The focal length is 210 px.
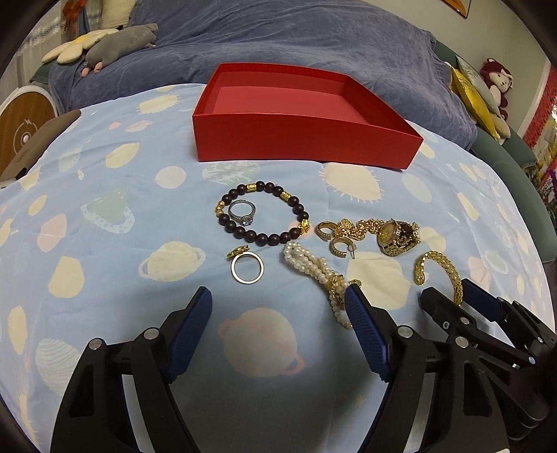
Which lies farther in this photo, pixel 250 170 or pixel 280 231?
pixel 250 170

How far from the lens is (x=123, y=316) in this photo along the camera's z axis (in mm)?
101

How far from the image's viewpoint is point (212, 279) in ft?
0.417

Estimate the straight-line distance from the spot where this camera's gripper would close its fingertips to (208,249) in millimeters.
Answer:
54

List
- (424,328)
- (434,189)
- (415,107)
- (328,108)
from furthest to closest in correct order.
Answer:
(415,107), (328,108), (434,189), (424,328)

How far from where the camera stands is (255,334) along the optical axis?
11.2 cm

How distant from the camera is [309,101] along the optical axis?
0.994 ft

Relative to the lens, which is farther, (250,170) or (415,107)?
(415,107)

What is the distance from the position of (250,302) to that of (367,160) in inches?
7.47

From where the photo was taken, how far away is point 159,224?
5.63 inches

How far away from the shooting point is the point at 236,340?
0.356ft

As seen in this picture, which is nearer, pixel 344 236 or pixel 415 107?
pixel 344 236

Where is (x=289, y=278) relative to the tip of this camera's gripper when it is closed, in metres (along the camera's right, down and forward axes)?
(0.006, -0.007, 0.005)

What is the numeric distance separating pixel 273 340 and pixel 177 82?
881 millimetres

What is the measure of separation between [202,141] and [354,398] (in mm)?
223

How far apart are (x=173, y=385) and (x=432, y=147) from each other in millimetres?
493

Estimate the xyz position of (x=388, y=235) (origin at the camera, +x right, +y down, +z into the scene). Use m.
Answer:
(0.087, 0.001, 0.157)

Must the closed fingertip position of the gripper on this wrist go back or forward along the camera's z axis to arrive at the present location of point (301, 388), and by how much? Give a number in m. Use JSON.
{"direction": "back", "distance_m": 0.034}

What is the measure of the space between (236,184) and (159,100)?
0.845ft

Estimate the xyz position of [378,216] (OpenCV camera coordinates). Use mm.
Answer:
(88, -17, 180)

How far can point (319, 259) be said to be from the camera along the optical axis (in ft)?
0.468

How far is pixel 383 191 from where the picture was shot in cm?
20.3

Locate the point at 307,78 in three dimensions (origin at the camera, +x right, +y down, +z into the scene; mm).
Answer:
(50, -286, 319)

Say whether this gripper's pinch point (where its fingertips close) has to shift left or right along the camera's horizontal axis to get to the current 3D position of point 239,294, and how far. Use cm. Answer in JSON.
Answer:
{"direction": "left", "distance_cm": 2.4}

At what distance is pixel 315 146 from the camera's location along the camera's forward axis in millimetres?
193

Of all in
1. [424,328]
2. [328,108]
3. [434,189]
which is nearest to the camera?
[424,328]

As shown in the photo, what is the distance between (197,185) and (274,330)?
0.421 ft
